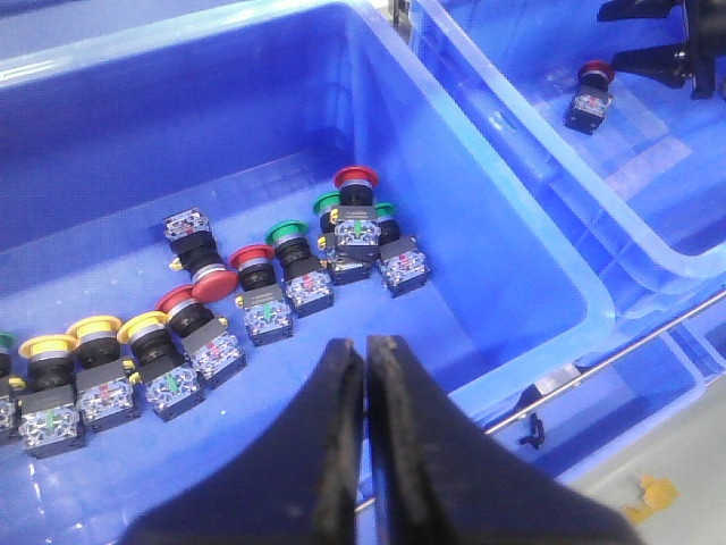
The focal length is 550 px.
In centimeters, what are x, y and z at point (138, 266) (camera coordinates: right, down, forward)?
(-19.2, 1.6, 47.6)

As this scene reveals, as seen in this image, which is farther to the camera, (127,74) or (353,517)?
(127,74)

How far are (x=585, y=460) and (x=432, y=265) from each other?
518mm

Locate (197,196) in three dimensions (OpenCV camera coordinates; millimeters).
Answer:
(-154, -47, 517)

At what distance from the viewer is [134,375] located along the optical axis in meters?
0.402

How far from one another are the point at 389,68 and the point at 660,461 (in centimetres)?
115.0

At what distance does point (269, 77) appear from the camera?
17.96 inches

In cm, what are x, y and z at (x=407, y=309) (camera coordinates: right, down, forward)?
(3.7, 5.3, 47.2)

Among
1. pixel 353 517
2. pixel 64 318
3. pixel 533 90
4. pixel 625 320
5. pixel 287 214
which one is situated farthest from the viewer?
pixel 533 90

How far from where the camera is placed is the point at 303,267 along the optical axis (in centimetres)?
45.6

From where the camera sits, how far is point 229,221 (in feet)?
1.663

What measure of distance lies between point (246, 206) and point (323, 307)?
129 mm

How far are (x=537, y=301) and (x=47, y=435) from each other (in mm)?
333

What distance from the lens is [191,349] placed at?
41.4cm

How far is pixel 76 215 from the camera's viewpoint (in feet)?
1.561

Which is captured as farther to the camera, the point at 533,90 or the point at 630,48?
the point at 630,48

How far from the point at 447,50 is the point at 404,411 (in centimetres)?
38.5

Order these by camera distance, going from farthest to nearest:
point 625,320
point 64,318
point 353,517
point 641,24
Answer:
point 641,24, point 64,318, point 625,320, point 353,517

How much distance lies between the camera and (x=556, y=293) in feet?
1.095

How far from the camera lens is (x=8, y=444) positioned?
38.8 cm

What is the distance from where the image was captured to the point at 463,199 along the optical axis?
38.9 cm

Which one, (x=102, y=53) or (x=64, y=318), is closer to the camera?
(x=102, y=53)

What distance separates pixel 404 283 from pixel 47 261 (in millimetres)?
299
